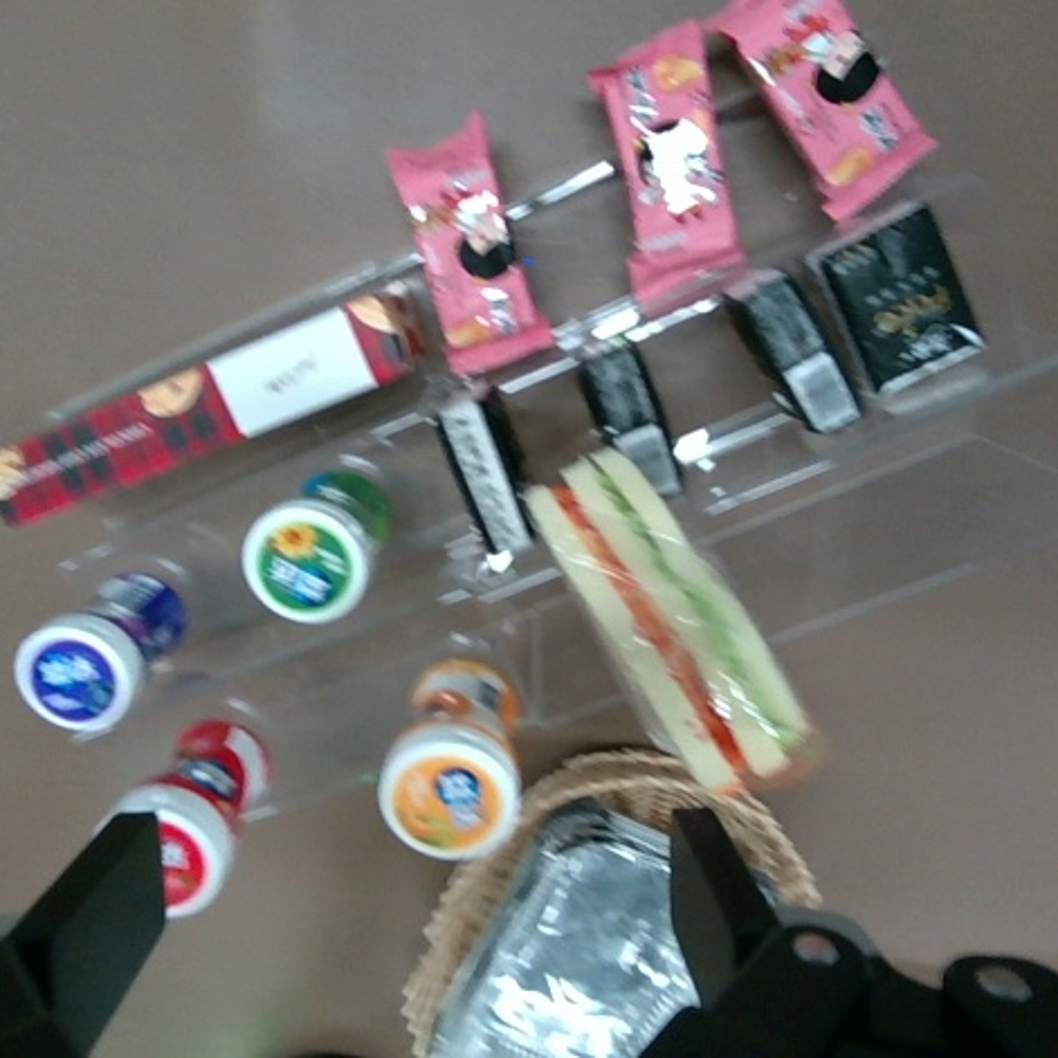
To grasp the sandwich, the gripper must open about 54 millimetres.
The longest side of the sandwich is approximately 150 millimetres.
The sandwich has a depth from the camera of 338 millimetres.
